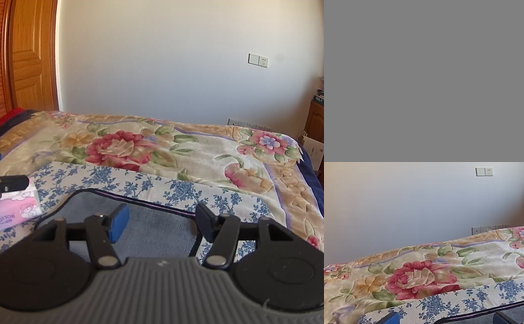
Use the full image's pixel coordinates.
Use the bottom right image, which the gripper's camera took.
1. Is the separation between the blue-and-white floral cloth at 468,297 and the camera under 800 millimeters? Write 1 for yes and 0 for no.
1
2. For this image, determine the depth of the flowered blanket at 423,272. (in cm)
66
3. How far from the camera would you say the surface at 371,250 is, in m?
1.67
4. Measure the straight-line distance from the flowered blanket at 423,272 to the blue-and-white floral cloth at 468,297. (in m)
0.26
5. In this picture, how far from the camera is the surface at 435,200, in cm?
156
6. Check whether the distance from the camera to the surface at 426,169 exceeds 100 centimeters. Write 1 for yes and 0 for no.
1
